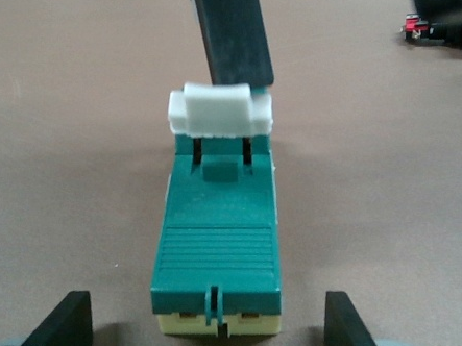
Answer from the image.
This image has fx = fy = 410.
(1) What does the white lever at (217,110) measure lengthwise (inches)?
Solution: That's around 1.7 inches.
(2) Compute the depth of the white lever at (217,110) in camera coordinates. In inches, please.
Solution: The white lever at (217,110) sits about 6.2 inches away.
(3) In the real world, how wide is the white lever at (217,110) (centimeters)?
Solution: About 2.2 centimeters.
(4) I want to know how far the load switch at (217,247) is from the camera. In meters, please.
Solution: Approximately 0.145 meters.
